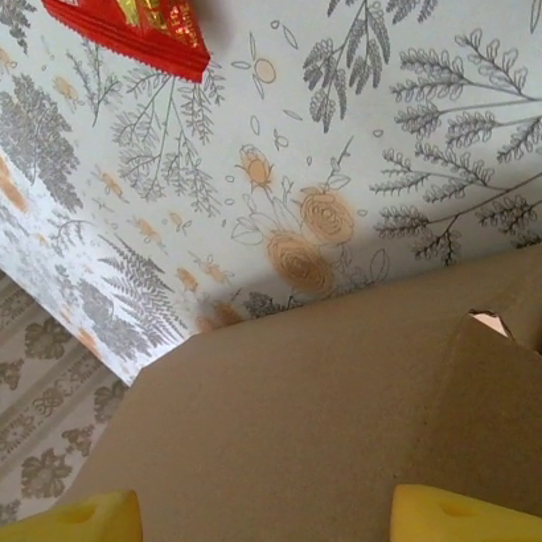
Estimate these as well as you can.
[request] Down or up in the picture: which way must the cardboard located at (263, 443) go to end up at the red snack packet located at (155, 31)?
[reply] Up.
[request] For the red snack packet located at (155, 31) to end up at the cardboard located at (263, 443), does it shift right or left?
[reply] Right.
